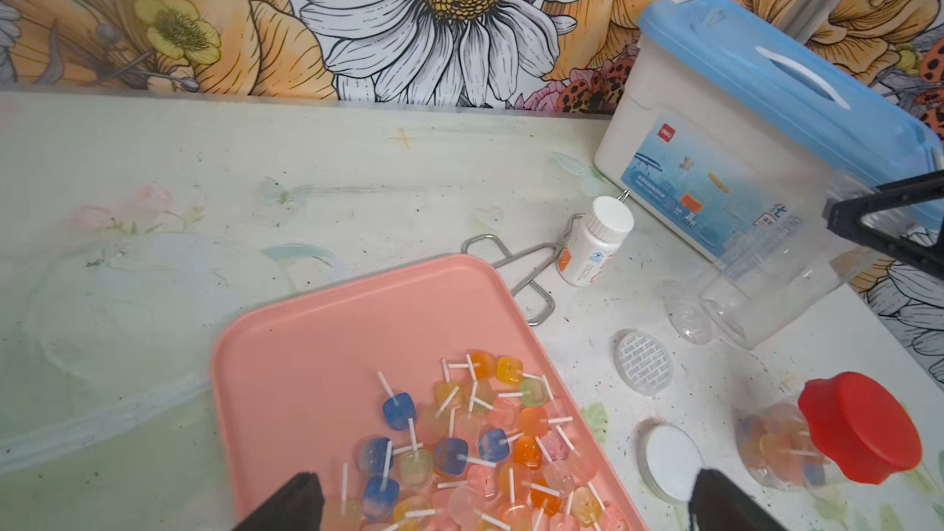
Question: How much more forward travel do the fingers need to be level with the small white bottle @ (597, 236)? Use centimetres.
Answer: That'd be 26.3 cm.

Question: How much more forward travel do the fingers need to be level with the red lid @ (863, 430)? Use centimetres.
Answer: That'd be 12.7 cm.

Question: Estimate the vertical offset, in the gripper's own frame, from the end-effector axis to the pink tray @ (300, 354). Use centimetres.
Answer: The gripper should go 8.3 cm down.

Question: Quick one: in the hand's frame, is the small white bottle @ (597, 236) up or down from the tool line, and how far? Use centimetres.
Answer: It's 3.7 cm down.

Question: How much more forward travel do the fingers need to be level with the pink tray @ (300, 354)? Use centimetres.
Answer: That'd be 16.1 cm.

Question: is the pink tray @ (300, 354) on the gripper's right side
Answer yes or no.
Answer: No.

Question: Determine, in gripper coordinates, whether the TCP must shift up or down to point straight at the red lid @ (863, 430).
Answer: It's down in the gripper's frame.

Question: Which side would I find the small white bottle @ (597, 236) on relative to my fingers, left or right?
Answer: For the small white bottle @ (597, 236), it's right.

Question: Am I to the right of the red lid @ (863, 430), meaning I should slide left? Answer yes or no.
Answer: No.

